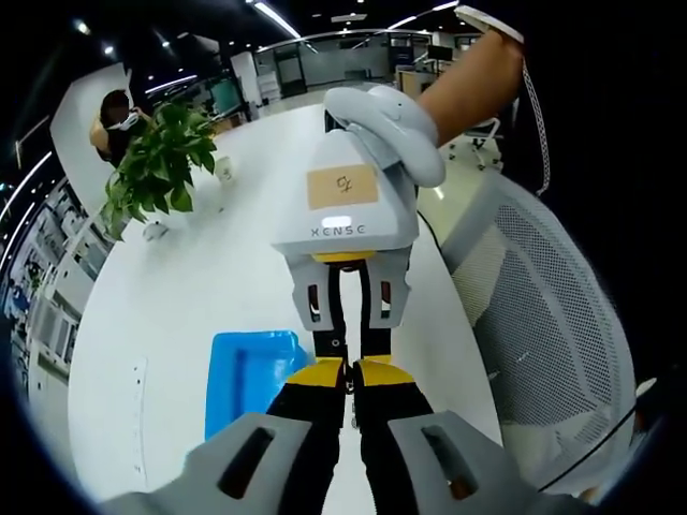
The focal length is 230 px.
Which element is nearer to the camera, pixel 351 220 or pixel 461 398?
pixel 351 220

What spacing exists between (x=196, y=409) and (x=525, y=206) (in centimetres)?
54.0

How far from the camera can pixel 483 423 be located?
0.181m

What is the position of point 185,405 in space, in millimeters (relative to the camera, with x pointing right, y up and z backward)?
(-254, -230, -228)

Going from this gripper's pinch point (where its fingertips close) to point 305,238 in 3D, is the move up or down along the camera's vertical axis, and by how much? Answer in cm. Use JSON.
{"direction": "up", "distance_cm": 6.5}

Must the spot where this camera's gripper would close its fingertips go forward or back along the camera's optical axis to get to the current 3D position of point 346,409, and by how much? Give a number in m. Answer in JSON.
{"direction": "forward", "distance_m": 0.110}

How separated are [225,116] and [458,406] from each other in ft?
6.106

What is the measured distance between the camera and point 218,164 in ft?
1.937

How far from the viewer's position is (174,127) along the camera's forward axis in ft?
1.190

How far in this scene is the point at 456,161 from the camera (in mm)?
1948

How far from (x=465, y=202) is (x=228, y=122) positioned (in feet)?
8.986

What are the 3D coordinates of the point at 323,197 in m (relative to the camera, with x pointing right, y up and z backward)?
(-0.008, 0.021, -0.077)

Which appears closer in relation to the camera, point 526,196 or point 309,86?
point 526,196

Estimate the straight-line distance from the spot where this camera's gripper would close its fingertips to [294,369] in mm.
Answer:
137

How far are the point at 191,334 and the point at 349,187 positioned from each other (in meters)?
0.396

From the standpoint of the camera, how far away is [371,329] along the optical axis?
0.154 metres

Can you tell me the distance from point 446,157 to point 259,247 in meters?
2.240

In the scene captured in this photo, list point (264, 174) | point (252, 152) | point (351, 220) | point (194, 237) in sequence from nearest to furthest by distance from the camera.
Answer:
point (351, 220), point (194, 237), point (264, 174), point (252, 152)

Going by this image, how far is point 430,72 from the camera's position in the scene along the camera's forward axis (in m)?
3.129

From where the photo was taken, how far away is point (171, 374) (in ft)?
0.854

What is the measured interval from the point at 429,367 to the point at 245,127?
1640 millimetres

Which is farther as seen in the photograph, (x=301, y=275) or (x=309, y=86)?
(x=309, y=86)

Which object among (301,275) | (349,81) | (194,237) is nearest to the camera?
(301,275)

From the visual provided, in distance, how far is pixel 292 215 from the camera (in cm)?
7.8

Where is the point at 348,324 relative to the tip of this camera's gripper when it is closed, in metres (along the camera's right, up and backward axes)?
(-0.003, -0.033, -0.186)

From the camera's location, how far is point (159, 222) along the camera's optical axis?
0.519m

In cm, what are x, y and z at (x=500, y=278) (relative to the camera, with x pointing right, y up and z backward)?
(24.2, -3.2, -29.8)
